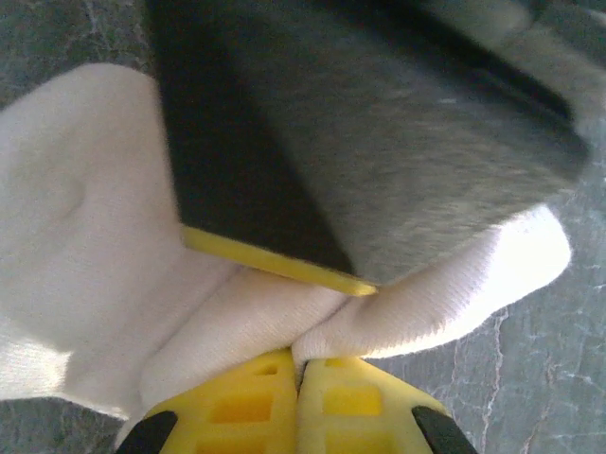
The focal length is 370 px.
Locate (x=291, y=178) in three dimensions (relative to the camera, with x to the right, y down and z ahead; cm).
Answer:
(-0.1, -0.6, 4.8)

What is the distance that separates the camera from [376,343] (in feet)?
0.250

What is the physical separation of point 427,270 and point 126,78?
3.47 inches

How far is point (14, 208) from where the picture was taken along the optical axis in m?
0.085

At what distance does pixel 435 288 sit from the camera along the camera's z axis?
72mm

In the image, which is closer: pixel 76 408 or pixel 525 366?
pixel 76 408

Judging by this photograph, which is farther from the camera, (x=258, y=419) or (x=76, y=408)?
(x=76, y=408)

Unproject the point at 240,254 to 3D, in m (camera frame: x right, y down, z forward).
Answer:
(-0.009, 0.004, 0.059)

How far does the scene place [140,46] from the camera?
10.5 cm

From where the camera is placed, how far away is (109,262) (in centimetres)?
8.8

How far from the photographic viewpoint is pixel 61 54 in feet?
0.319

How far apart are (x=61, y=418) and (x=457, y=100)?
0.374 feet

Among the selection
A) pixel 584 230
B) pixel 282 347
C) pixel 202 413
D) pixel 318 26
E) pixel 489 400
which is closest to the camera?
pixel 318 26

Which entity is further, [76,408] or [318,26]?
[76,408]

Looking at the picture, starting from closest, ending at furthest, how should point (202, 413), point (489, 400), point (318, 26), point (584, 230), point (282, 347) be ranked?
1. point (318, 26)
2. point (202, 413)
3. point (282, 347)
4. point (489, 400)
5. point (584, 230)

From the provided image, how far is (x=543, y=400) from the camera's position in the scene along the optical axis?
16.0 cm

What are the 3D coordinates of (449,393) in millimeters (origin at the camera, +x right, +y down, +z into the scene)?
(58, 63, 141)

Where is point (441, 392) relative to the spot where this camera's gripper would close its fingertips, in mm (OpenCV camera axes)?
(53, 27, 46)

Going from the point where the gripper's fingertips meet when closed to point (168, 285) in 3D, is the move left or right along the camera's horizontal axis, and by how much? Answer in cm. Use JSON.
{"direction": "left", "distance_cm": 3.3}

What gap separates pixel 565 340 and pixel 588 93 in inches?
6.35

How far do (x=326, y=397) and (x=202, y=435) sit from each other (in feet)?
0.077

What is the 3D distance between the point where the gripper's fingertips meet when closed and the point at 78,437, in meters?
0.062

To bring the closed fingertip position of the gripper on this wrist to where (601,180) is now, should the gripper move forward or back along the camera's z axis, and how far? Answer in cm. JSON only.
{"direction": "forward", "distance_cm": 8.6}

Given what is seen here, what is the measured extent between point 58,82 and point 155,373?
2.92 inches

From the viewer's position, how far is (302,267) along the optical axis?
61 mm

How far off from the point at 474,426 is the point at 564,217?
0.101 meters

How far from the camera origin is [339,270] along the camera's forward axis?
6.1cm
